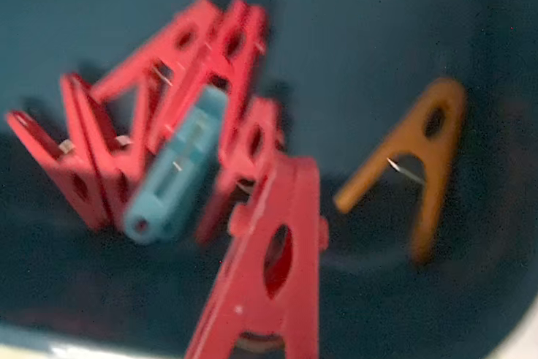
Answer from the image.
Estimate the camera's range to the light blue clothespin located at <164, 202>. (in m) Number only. 0.171
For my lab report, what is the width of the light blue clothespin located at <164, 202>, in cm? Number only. 1.9
